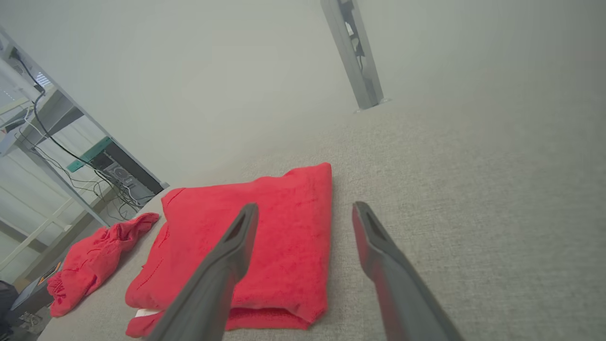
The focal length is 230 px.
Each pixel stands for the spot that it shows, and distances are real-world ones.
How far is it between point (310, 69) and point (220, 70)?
260 millimetres

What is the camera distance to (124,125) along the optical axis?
888mm

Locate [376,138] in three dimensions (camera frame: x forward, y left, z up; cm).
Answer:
(27.4, -8.6, 6.1)

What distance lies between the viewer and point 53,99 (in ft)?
2.92

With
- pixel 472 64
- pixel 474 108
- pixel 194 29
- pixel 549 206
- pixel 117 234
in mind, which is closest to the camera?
pixel 549 206

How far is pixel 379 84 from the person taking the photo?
604 millimetres

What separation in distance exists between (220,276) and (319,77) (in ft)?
2.10

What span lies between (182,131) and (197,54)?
304 mm

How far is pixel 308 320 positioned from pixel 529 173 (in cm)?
17.5

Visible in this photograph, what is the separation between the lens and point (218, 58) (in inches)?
25.11

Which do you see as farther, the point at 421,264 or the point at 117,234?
the point at 117,234

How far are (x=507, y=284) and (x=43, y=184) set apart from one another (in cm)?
306.2

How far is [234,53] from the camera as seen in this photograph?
61.8cm

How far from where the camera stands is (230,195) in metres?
0.23

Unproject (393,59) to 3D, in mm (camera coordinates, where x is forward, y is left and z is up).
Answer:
(554, -217, 311)

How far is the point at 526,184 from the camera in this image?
0.15 meters

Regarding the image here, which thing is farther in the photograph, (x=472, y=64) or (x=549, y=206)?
(x=472, y=64)

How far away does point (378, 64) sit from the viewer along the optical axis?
57.0 cm

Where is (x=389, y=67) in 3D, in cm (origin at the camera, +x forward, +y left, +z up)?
(56.7, -21.3, 30.0)

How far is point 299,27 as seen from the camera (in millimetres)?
547

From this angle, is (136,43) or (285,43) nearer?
(285,43)

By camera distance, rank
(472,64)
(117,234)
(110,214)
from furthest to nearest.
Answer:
(110,214) > (472,64) > (117,234)

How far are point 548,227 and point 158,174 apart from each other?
4.066 ft
